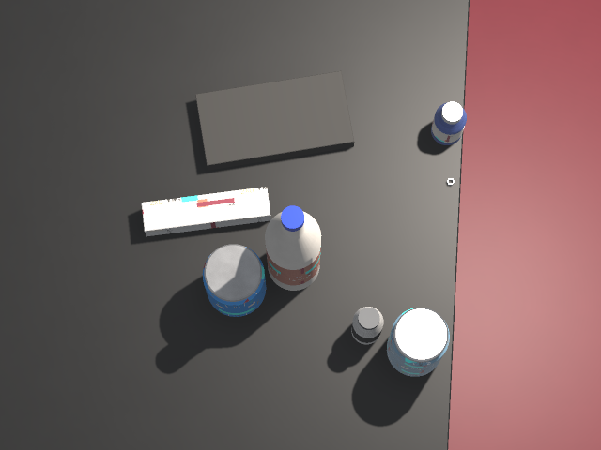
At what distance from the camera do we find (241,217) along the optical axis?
7.469 ft

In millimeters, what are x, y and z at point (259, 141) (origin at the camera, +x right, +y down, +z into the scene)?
(-60, -123, 2311)

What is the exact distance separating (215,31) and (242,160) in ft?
0.705

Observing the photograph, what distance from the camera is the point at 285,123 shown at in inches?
91.22

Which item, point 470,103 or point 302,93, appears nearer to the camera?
point 302,93

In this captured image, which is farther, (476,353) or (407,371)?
(476,353)

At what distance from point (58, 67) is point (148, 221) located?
11.38 inches

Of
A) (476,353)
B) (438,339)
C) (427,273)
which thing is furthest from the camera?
(476,353)

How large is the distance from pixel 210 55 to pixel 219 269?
37.4cm

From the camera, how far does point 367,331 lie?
219.3 cm

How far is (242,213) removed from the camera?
2278mm

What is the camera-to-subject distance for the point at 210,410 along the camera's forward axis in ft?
7.382

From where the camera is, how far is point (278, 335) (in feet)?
7.462

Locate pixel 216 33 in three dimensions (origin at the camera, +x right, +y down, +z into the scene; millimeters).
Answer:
(-127, -290, 2380)

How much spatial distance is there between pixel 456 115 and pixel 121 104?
502 mm

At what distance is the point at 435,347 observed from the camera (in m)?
2.130

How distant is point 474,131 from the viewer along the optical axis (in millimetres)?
3198
